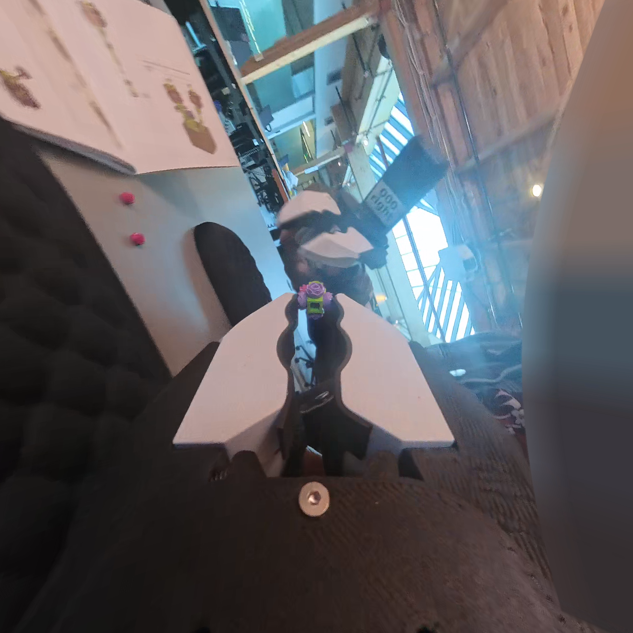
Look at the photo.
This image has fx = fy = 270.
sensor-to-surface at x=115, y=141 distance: 175 millimetres
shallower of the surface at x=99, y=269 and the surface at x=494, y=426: the surface at x=494, y=426
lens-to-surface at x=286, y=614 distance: 37 millimetres
